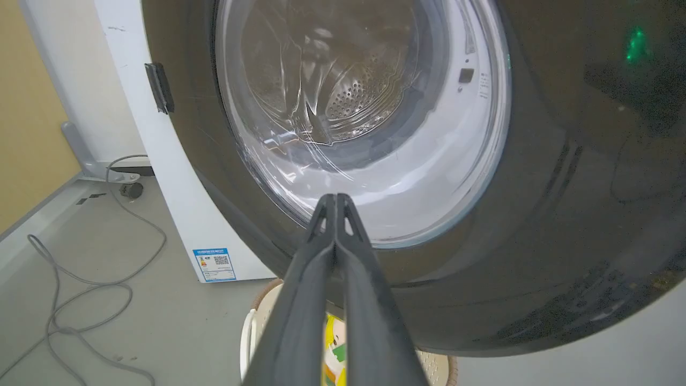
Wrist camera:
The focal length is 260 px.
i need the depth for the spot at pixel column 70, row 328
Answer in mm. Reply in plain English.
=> The camera sees the spot at pixel column 70, row 328 at a depth of 517 millimeters.
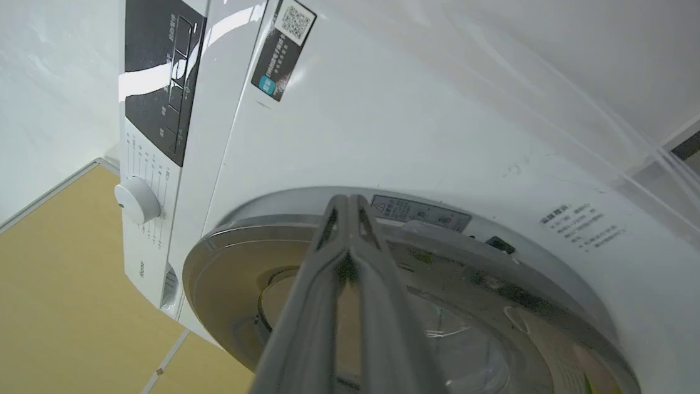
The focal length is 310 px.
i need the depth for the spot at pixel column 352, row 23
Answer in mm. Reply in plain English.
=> The camera sees the spot at pixel column 352, row 23 at a depth of 178 millimeters.
